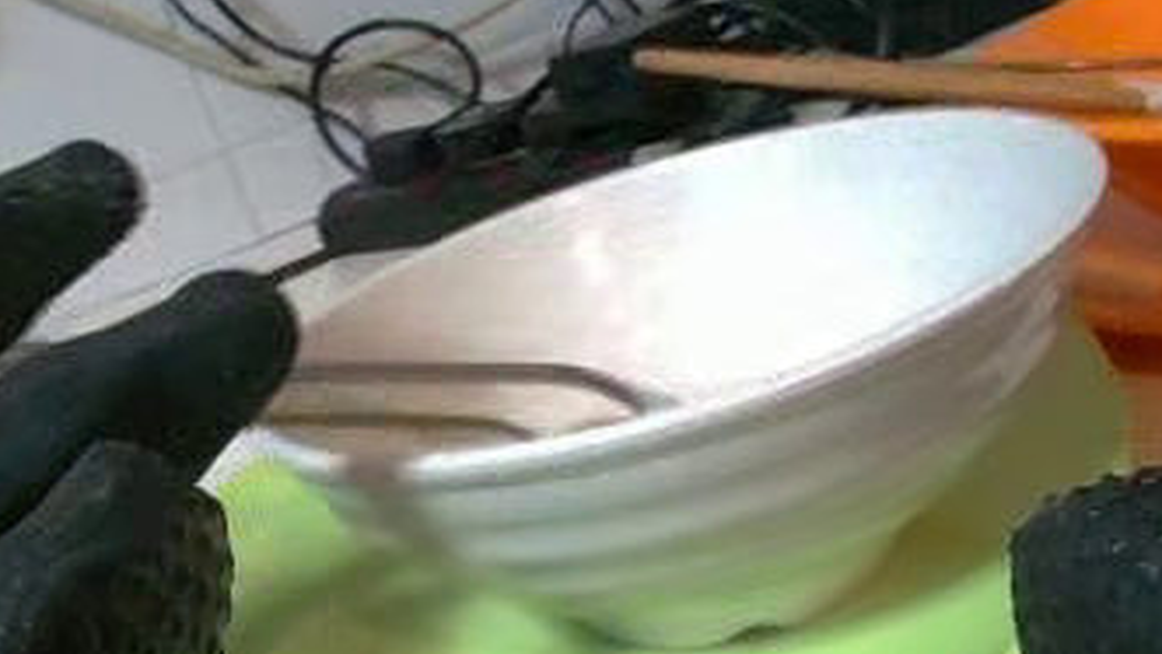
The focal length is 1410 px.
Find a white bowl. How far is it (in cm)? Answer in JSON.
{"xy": [838, 288], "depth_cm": 28.5}
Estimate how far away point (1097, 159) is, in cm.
23.3
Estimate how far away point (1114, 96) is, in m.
0.32
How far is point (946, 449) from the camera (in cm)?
21.3
